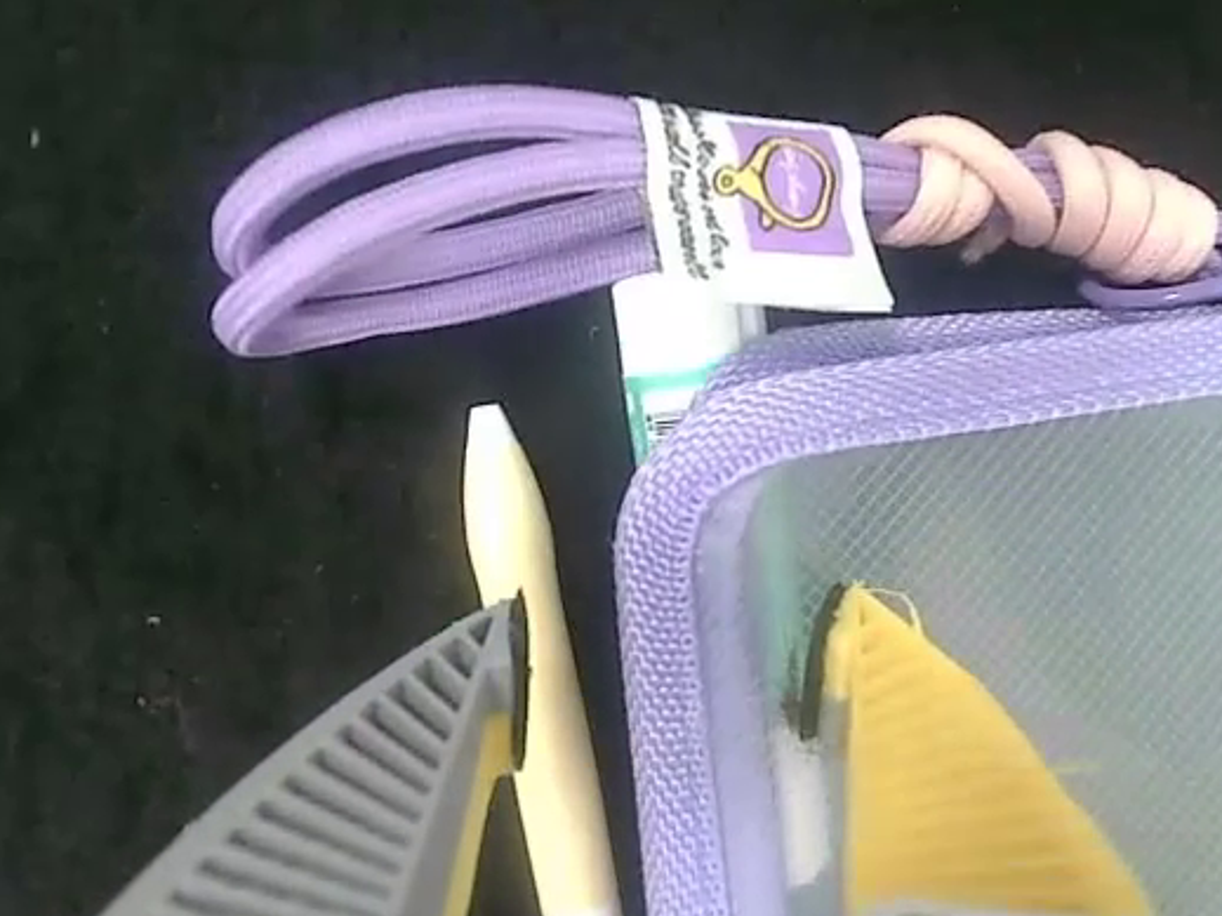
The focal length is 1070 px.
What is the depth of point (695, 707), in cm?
13.6
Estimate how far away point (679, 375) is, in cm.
13.8
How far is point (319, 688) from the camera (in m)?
0.146
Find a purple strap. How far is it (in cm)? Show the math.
Location: (519, 224)
Endpoints: (216, 246), (643, 173)
Size in the image = √((643 - 216)² + (246 - 173)²) = 433 px
True size ≈ 5.3 cm
Depth = focal length · true size / size in the image = 1070 · 5.3 / 433 = 13.1 cm
